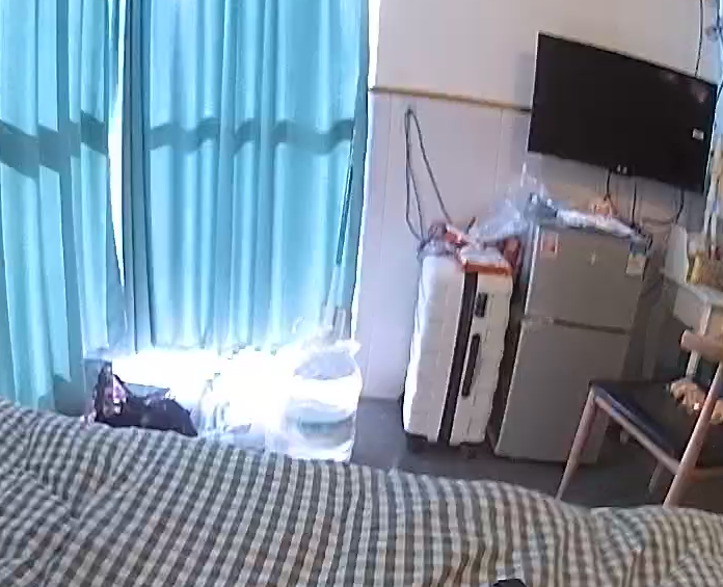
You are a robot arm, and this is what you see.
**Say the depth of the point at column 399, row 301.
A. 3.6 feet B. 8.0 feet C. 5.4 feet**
B.

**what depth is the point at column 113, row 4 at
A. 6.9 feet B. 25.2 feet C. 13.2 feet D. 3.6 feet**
A.

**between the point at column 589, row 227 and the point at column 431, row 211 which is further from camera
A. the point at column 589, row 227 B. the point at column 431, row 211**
B.

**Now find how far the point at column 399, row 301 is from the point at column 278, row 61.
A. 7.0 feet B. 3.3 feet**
B.

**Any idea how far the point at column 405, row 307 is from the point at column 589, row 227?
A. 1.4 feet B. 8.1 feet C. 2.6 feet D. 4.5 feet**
C.

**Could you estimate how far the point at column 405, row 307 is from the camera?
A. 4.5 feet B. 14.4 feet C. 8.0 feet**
C.

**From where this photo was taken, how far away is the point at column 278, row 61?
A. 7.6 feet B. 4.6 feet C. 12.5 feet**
A.

